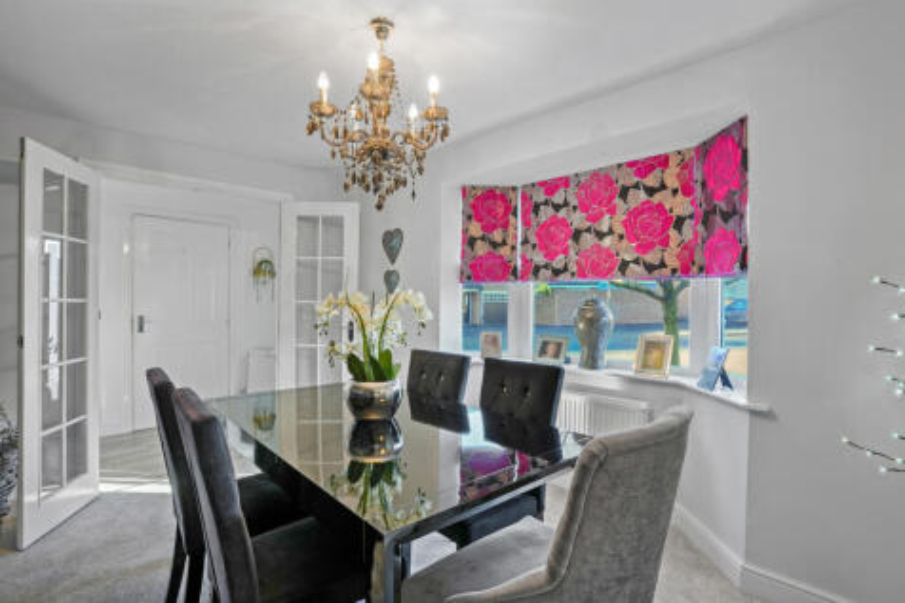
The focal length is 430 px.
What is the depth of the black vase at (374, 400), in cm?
174.5
